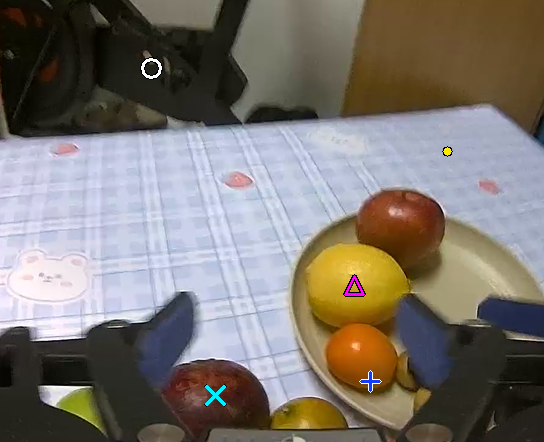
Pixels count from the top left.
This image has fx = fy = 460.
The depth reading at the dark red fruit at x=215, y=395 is 8in.
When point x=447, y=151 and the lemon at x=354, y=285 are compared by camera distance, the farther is point x=447, y=151.
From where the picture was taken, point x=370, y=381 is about 10in away.
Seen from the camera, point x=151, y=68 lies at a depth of 40in.
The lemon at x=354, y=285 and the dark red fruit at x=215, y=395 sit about 4in from each other.
